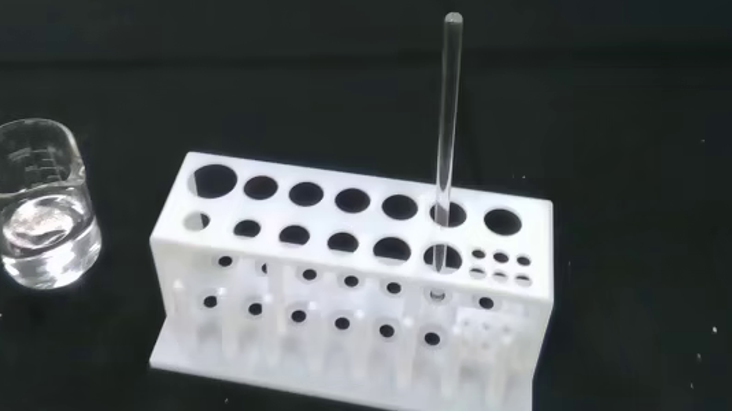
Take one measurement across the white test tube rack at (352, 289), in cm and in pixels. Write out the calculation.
Real size ≈ 22.5 cm
Edge pixels: (156, 261), (548, 317)
Size in the image = √((548 − 156)² + (317 − 261)²) = 396 px
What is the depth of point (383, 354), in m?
0.515
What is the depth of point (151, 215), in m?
0.610
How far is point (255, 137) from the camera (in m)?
0.666
